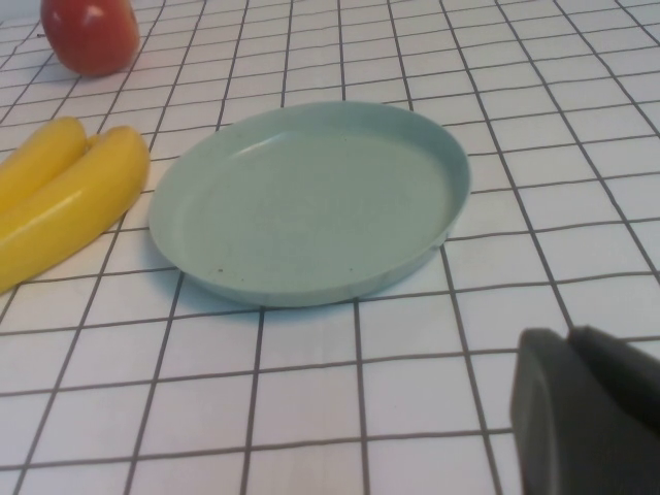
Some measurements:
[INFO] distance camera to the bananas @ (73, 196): 377 millimeters.
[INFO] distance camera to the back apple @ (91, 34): 545 millimeters.
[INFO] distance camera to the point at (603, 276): 323 millimeters.
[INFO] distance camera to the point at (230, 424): 285 millimeters.
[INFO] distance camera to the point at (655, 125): 420 millimeters.
